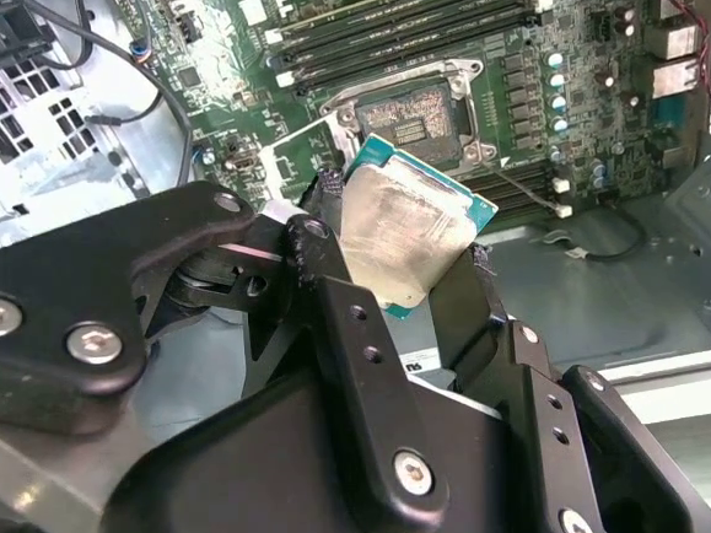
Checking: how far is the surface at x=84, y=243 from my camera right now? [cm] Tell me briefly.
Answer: Seen from the camera, the surface at x=84, y=243 lies at a depth of 7.4 centimeters.
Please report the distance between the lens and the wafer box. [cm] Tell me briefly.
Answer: I don't see a wafer box.
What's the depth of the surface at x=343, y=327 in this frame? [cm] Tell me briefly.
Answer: From the viewpoint of this photo, the surface at x=343, y=327 is 8.1 centimeters away.
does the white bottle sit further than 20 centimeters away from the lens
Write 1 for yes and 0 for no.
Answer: There isn't a white bottle in this view.
